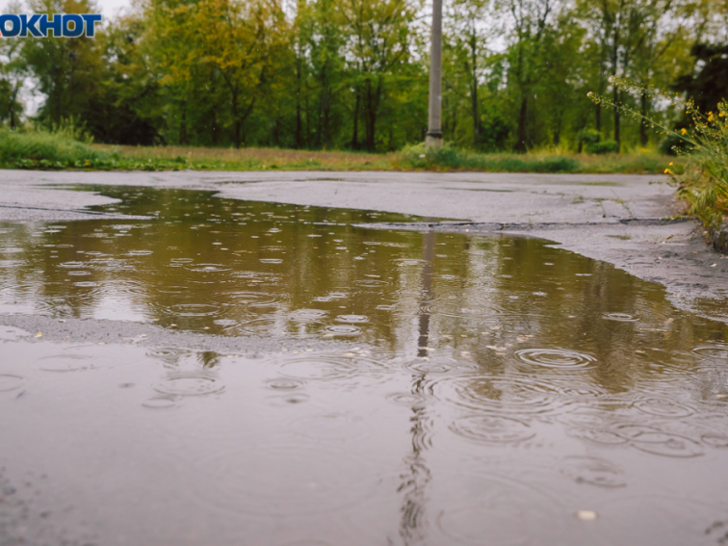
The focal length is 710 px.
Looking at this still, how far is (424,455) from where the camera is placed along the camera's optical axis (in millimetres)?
1797

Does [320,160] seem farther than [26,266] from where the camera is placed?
Yes

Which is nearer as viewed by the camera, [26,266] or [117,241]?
[26,266]

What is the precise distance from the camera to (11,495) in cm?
154

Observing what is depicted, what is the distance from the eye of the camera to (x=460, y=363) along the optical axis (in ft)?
8.51

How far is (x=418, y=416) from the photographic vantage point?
80.9 inches

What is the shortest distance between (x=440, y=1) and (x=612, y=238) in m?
11.9

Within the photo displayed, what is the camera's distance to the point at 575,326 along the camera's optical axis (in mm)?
3197

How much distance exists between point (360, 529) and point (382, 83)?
51163 mm

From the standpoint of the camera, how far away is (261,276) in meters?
4.24

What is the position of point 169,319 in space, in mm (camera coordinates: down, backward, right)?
(204, -3135, -862)

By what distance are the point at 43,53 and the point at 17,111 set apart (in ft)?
36.9

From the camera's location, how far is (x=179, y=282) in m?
3.99

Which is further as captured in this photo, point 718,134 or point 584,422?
point 718,134

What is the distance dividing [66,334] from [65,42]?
5443 centimetres

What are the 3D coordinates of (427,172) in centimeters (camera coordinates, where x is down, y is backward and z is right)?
(-234, -1663, 147)

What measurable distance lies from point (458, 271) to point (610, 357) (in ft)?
6.41

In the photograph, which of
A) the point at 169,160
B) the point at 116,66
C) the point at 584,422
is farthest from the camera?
the point at 116,66

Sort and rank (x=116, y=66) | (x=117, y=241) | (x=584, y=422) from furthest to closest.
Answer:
(x=116, y=66) → (x=117, y=241) → (x=584, y=422)

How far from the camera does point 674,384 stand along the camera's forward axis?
2.42 metres

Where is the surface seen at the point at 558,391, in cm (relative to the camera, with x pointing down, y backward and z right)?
(38, -230, 63)

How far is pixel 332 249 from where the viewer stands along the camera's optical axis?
17.6 ft

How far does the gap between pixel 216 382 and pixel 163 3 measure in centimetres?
5189
